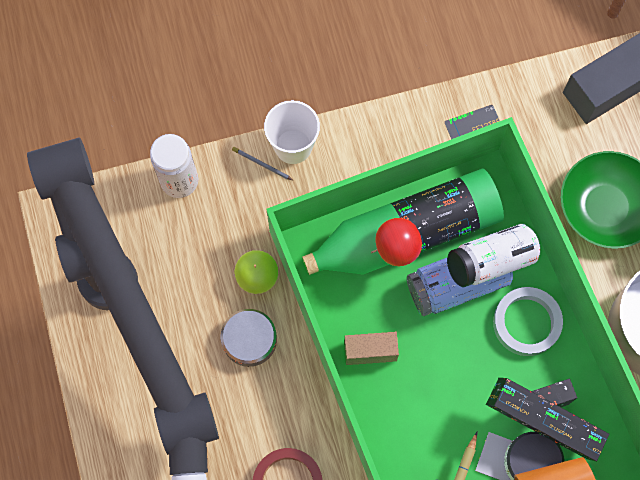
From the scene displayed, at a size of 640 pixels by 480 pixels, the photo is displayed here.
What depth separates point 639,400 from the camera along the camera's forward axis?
1.758 meters

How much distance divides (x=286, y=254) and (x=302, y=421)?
0.260 metres

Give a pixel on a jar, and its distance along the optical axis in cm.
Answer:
(493,256), 178.6 cm

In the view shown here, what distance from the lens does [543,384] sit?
6.175 ft

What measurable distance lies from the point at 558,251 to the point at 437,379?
26.8cm

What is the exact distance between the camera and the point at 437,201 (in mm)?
1872

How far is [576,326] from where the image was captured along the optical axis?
190.7 cm

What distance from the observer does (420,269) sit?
6.146 ft

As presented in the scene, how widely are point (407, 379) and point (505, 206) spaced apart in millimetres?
320

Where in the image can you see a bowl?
(604, 199)

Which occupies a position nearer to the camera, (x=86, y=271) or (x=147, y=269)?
(x=86, y=271)

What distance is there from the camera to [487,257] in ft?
5.847

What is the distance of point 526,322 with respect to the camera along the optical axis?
1.909 m

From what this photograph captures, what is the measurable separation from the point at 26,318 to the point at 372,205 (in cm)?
115.6

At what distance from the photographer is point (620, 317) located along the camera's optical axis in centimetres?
181.6

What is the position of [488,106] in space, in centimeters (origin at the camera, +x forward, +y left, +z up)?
(200.9, -27.5, 21.8)

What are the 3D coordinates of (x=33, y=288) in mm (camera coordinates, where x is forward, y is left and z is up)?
(2828, 657, -111)
